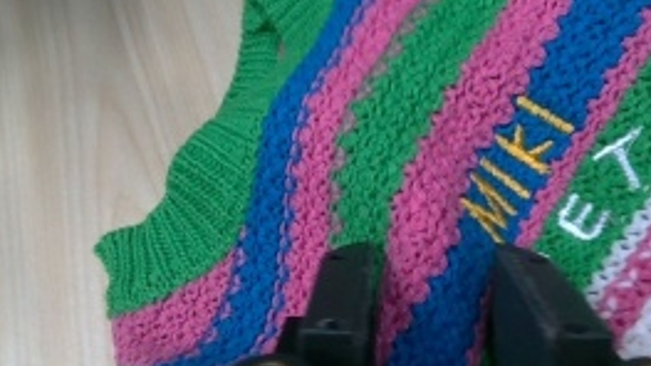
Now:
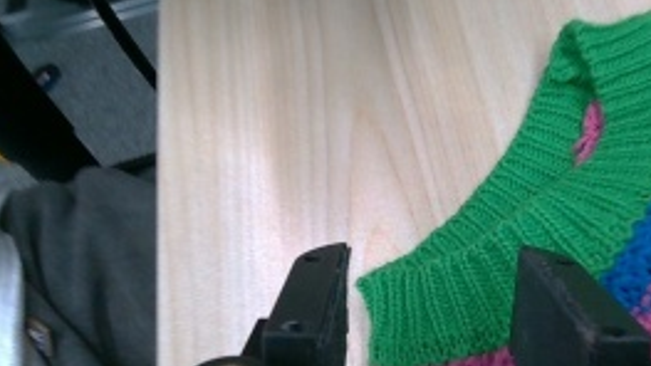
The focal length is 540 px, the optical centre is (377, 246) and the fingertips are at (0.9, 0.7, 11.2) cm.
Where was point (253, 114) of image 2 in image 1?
[17, 124]
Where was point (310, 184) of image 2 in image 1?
[66, 171]
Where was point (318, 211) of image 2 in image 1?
[73, 192]
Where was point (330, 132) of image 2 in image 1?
[80, 121]
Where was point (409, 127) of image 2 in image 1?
[144, 100]
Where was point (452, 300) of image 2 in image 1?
[169, 240]
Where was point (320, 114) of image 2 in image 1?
[71, 108]
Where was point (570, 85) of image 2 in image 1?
[265, 32]
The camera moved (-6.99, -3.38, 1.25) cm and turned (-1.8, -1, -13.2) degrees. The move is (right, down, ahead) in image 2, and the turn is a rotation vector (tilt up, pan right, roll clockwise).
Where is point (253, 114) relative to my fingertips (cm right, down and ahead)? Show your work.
In image 1: (17, 124)
Lens distortion: small
Corrected for the turn = (17, 124) rotated by (1.8, 1, 13.2) degrees = (66, 29)
Disparity in x = 66 - 253 = -187 px
Pixels from centre = 66 - 377 = -311 px
Depth = (focal length × move right - pixels from centre × move ahead) / disparity = (540 × (-6.99) - (-311) × 1.25) / (-187) = (-3774.6 - (-388.75)) / (-187) = -3385.85 / (-187) = 18.1 cm
Right of the camera = (x - centre x) × depth / focal length = (253 - 377) × 18.1 / 540 = -4.2 cm
Down from the camera = (y - centre y) × depth / focal length = (114 - 246) × 18.1 / 540 = -4.4 cm
Offset = (right, down, depth) - fingertips = (-4.2, -4.4, 18.1) - (0.9, 0.7, 11.2) = (-5.1, -5.1, 6.9) cm
Between the fingers? no
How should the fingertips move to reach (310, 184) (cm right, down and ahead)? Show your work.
In image 1: (66, 171)
Lens distortion: small
Corrected for the turn = (66, 171) rotated by (1.8, 1, 13.2) degrees = (103, 87)
Disparity in x = 103 - 310 = -207 px
Pixels from centre = 103 - 377 = -274 px
Depth = (focal length × move right - pixels from centre × move ahead) / disparity = (540 × (-6.99) - (-274) × 1.25) / (-207) = (-3774.6 - (-342.5)) / (-207) = -3432.1 / (-207) = 16.6 cm
Right of the camera = (x - centre x) × depth / focal length = (310 - 377) × 16.6 / 540 = -2.1 cm
Down from the camera = (y - centre y) × depth / focal length = (184 - 246) × 16.6 / 540 = -1.9 cm
Offset = (right, down, depth) - fingertips = (-2.1, -1.9, 16.6) - (0.9, 0.7, 11.2) = (-3.0, -2.6, 5.4) cm
Between the fingers? no
